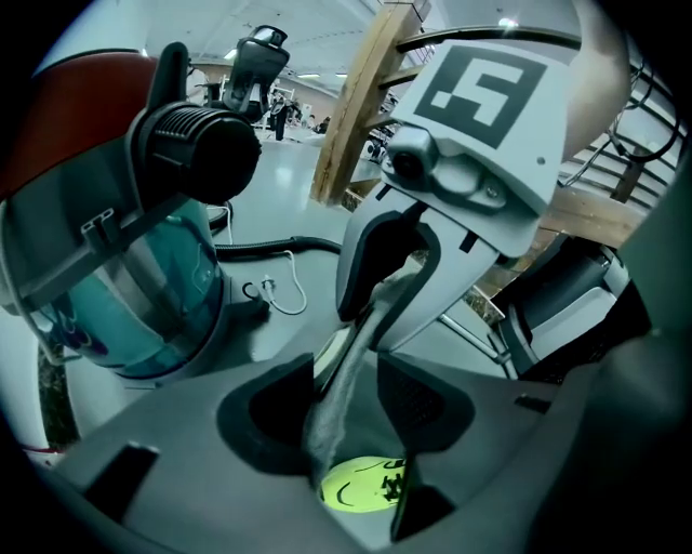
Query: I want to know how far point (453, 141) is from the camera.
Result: 7.0 centimetres
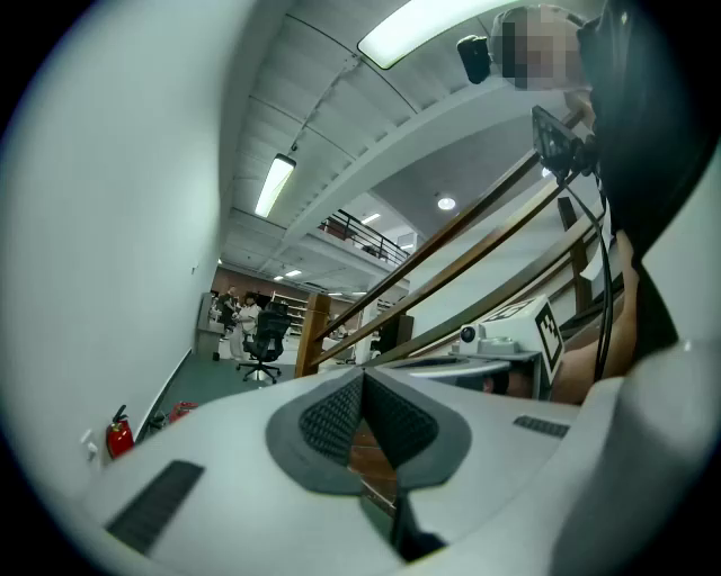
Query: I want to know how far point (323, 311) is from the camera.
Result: 146.4 centimetres
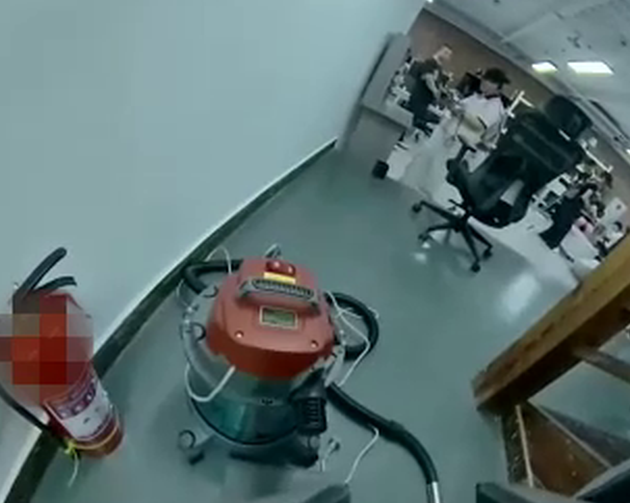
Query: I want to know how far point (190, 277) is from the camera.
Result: 99.6 centimetres
